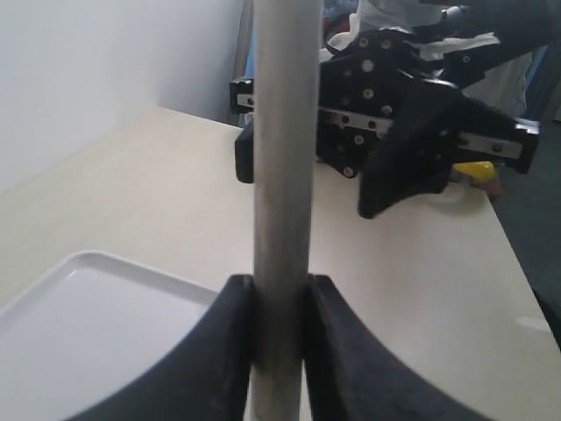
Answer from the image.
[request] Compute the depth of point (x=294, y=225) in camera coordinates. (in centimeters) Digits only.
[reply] 9.6
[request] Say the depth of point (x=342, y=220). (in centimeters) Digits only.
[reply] 64.4
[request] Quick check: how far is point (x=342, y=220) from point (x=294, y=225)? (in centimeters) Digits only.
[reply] 55.7
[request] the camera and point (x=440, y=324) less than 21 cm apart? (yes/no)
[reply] no
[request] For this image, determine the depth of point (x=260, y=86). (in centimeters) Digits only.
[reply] 8.8
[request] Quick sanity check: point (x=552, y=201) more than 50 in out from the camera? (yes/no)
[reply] yes
